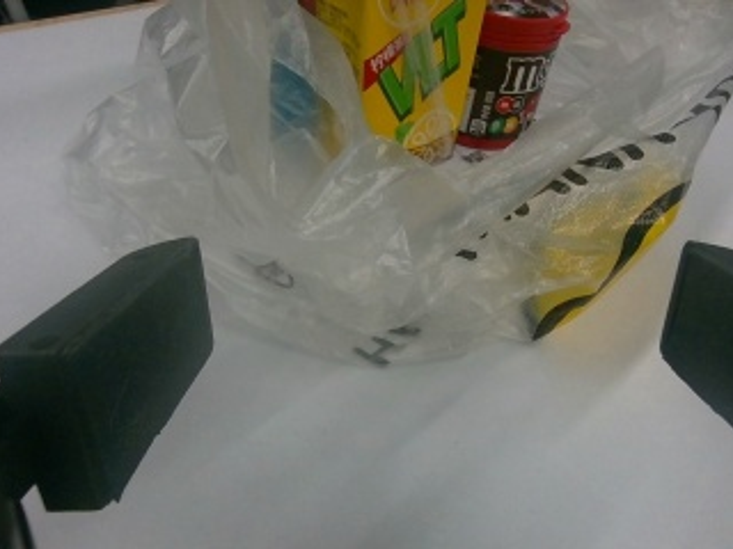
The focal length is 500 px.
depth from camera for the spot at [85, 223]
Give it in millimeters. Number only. 225
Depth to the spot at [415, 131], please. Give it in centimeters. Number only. 24.5
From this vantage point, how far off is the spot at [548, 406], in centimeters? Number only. 17.7
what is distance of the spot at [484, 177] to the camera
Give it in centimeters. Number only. 17.5
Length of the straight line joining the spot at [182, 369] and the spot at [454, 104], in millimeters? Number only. 209
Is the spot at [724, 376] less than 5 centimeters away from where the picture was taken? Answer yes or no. No
